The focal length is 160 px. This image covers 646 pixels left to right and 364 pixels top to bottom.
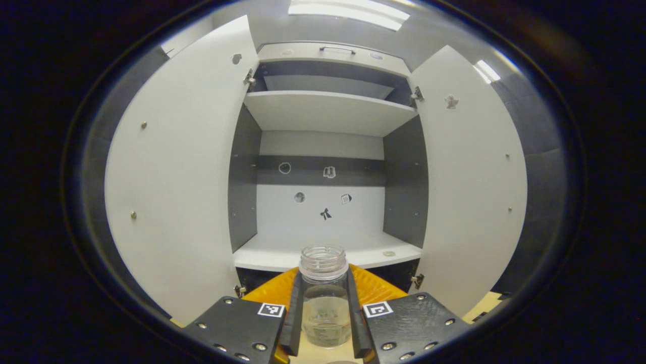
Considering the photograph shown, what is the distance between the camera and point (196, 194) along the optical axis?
194 millimetres

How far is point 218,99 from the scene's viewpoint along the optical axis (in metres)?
0.214

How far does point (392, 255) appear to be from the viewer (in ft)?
1.202

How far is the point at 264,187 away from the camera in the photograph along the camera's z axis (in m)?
0.593

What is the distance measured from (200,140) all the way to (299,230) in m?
0.509

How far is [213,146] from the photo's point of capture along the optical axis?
0.237 meters

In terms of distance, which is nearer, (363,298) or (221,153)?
(363,298)

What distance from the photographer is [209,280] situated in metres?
0.177

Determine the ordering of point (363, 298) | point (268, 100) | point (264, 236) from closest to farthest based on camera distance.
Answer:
point (363, 298) < point (268, 100) < point (264, 236)

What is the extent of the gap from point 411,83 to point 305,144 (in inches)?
19.06

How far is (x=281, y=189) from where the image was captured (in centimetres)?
60.2

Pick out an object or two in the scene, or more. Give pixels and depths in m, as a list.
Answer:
- cabinet [323,114]: 0.471 m

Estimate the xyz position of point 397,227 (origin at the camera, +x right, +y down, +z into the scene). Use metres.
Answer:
(0.275, 0.181, 0.529)

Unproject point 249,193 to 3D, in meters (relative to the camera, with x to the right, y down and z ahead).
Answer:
(-0.245, 0.034, 0.493)

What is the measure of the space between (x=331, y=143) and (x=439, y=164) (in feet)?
1.390

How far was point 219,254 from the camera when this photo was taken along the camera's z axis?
238 millimetres

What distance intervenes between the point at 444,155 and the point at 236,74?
0.532 metres

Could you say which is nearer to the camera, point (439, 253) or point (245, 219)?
point (439, 253)
